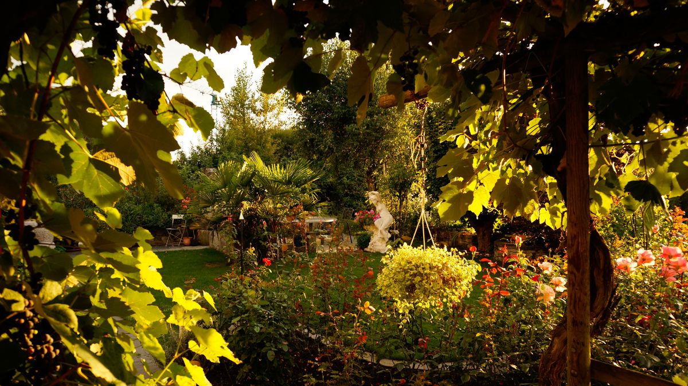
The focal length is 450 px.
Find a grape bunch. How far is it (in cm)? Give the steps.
Position in the image: (140, 75)
Edges: (126, 35), (152, 110)
Span in the image = sqrt((152 - 126)^2 + (110 - 35)^2) = 79 px
True span ≈ 18.3 cm
Distance from the camera = focal length * true span / span in the image = 450 * 18.3 / 79 = 104.2 cm
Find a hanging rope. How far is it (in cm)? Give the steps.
Position in the image: (422, 159)
Edges: (420, 100), (423, 247)
Span in the image = sqrt((423 - 420)^2 + (247 - 100)^2) = 147 px
True span ≈ 97.0 cm
Distance from the camera = focal length * true span / span in the image = 450 * 97.0 / 147 = 296.9 cm
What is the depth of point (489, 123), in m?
1.886
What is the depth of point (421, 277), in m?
2.964
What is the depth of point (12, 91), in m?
0.920
